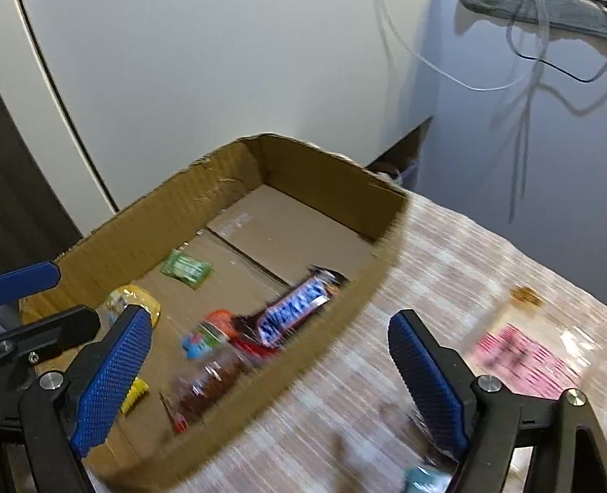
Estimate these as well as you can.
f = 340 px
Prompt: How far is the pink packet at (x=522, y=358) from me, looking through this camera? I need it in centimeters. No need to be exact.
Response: Approx. 16 centimeters

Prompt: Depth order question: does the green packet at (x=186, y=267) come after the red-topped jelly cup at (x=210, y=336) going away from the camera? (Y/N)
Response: Y

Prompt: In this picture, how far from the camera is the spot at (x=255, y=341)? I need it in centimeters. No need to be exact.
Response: Approx. 20 centimeters

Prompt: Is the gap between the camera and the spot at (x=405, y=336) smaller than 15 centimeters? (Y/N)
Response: Y

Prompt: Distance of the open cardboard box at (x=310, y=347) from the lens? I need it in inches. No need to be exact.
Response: Approx. 8 inches

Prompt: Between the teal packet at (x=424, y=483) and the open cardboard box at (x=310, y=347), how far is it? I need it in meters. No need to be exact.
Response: Approx. 0.11 meters

